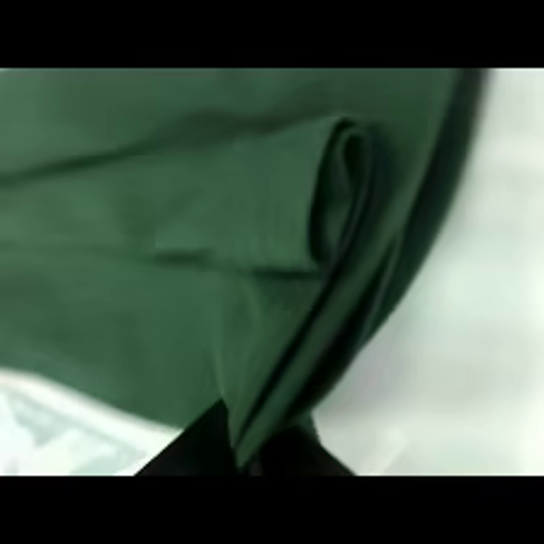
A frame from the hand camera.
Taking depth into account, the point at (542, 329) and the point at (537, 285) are 1.5 cm apart.
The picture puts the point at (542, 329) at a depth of 16.9 cm.
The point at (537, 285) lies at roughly 16.3 cm from the camera.
